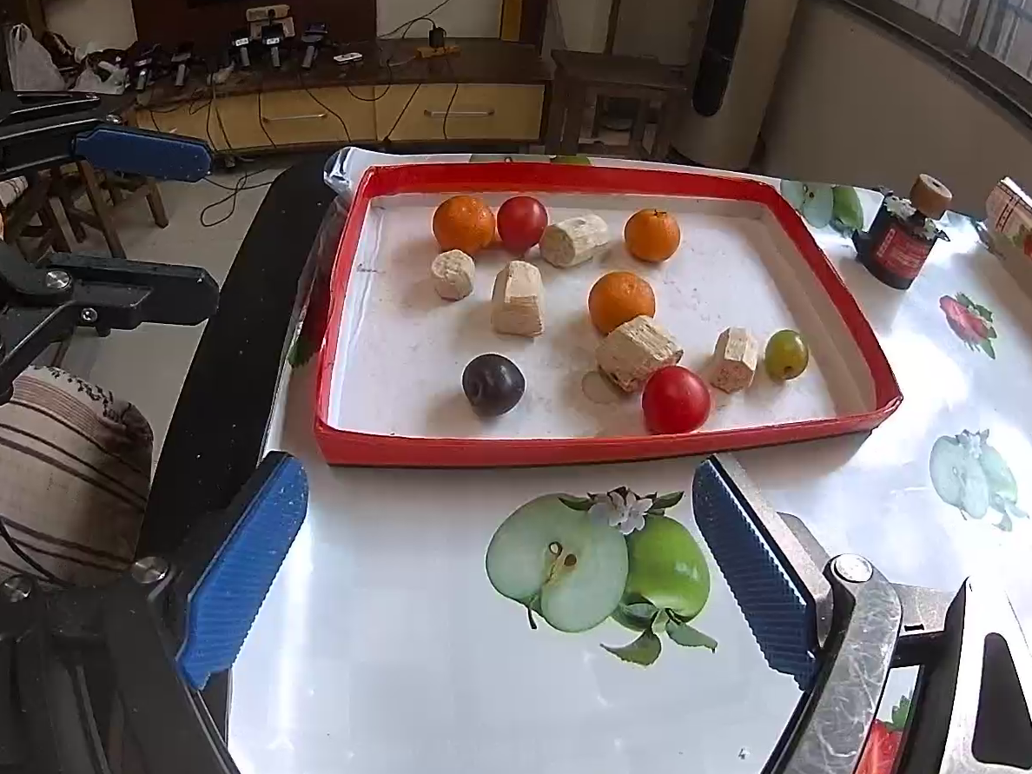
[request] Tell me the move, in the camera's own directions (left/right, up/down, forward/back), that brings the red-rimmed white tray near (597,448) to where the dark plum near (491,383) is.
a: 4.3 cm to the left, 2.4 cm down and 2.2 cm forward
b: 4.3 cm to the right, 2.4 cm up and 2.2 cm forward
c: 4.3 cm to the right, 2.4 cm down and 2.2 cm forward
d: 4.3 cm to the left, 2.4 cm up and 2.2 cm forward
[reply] d
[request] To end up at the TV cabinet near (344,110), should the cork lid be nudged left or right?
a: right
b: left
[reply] b
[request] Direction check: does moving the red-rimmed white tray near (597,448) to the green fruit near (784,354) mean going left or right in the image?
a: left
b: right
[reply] b
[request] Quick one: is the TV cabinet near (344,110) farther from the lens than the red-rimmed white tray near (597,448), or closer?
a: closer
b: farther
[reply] b
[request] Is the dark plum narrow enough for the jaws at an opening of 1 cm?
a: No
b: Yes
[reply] a
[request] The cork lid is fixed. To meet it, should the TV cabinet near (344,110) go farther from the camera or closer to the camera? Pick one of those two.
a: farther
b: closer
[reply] b
